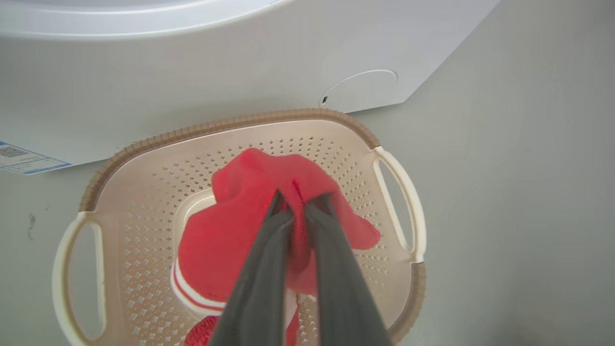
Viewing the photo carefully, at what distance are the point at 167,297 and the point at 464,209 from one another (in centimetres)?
46.0

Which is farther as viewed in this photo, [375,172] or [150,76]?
[375,172]

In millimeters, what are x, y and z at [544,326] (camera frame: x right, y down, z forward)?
(380, 253, 349)

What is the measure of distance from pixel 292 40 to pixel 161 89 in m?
0.144

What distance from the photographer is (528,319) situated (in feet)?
1.153

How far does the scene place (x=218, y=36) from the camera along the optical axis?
0.194m

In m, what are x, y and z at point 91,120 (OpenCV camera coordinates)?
(-0.246, -0.053, 0.264)

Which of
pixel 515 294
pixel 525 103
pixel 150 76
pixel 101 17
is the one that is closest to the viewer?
pixel 101 17

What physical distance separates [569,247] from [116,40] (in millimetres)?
681

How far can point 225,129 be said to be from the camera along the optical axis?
0.264m

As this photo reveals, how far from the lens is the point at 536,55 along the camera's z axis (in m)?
0.510

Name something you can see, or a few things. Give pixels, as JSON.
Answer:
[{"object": "clothes", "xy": [226, 230]}]

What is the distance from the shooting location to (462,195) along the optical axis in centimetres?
41.0

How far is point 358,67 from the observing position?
0.277 meters

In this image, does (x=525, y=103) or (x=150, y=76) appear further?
(x=525, y=103)

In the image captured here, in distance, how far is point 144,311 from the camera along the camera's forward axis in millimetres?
239

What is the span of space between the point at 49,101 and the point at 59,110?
0.058 ft

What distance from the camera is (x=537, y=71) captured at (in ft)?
1.630
